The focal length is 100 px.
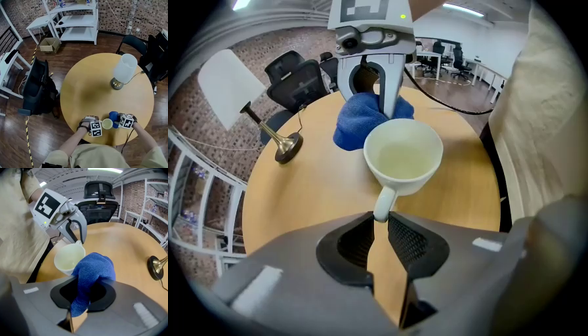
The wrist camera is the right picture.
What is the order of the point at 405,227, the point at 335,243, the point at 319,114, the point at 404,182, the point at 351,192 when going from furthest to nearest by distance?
the point at 319,114 → the point at 351,192 → the point at 404,182 → the point at 405,227 → the point at 335,243

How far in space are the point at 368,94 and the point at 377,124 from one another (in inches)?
1.72

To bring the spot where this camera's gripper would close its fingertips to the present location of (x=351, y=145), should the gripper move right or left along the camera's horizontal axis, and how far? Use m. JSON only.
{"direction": "left", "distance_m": 0.044}

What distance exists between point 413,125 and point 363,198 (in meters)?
0.15

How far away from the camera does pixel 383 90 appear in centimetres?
10.9

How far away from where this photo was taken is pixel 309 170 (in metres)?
0.23

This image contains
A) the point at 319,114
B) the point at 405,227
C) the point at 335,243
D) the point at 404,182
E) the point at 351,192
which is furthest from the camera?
the point at 319,114

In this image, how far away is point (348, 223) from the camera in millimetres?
77

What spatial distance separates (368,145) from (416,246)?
0.10 m

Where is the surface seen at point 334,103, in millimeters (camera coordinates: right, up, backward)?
(-214, 295, -402)

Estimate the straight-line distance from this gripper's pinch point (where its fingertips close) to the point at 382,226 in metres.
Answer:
0.06

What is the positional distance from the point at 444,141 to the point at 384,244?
0.23 metres

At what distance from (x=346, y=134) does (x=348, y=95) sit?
0.07 metres

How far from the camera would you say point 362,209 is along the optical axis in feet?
0.54

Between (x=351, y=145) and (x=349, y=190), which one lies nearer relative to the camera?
(x=351, y=145)

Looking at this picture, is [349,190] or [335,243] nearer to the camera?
[335,243]

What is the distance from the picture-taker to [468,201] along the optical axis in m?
0.13

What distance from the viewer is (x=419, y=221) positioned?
0.257 ft

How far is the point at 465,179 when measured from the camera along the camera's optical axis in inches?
5.98

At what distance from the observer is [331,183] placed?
0.651 ft

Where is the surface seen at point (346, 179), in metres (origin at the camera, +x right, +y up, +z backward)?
(-0.069, -0.029, -0.198)

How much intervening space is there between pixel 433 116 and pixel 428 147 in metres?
0.18

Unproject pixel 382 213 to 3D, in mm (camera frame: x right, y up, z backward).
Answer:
(4, -53, -101)

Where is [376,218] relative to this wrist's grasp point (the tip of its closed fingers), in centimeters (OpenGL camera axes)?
(-1.1, -0.6, 0.8)

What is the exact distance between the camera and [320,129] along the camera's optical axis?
30.9 centimetres

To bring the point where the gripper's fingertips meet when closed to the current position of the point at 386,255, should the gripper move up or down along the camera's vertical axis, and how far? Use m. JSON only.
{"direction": "down", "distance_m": 0.084}

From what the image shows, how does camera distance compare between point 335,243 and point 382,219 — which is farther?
point 382,219
